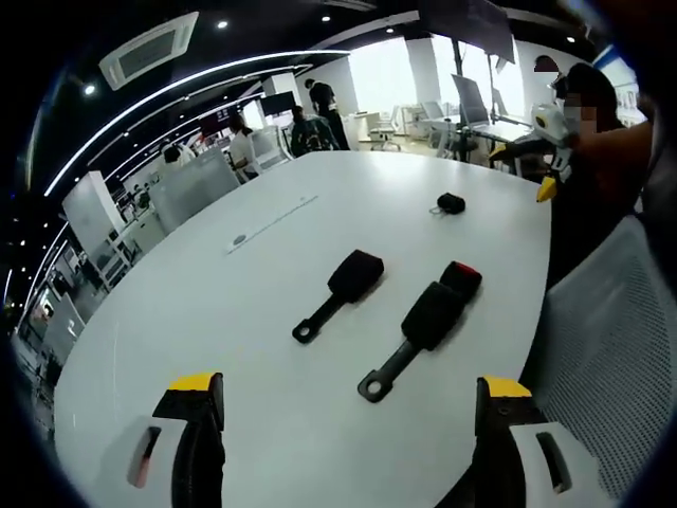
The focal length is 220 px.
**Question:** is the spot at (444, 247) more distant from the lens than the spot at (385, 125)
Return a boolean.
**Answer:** false

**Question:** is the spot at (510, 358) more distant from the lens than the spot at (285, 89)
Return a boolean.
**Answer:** false

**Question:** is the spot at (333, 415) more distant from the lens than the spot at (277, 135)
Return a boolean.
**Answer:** false

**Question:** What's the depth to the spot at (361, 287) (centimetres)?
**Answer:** about 29.5 centimetres

